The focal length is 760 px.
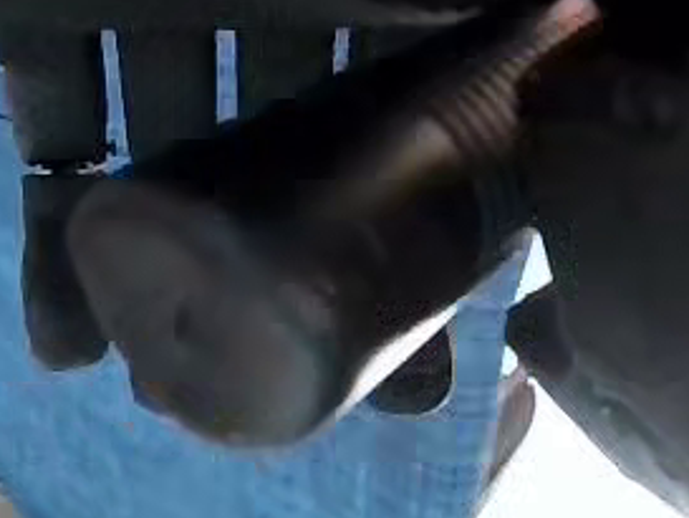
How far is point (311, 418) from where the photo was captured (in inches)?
3.16

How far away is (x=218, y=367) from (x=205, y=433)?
15mm

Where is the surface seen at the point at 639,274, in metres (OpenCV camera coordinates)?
(0.026, 0.001, 0.073)

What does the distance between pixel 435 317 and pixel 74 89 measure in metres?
0.07

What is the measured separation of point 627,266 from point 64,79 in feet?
0.29

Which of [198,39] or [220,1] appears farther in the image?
[198,39]

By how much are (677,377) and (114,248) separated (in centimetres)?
5.8

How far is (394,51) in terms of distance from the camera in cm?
9.5

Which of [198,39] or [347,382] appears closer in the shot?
[347,382]

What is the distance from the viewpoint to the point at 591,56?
0.07 meters

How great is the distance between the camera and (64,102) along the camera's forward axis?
12.3cm

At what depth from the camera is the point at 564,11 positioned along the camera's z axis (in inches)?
3.10

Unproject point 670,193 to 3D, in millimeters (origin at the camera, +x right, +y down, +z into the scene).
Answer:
(26, -5, 66)

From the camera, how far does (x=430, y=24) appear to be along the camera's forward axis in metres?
0.09

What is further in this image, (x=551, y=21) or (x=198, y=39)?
(x=198, y=39)

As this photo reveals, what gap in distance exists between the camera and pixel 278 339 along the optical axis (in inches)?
2.95

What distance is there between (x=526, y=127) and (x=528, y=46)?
13 mm

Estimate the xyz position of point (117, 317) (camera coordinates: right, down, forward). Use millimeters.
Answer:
(-28, 7, 90)

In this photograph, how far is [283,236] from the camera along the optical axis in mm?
73

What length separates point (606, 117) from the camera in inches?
2.66
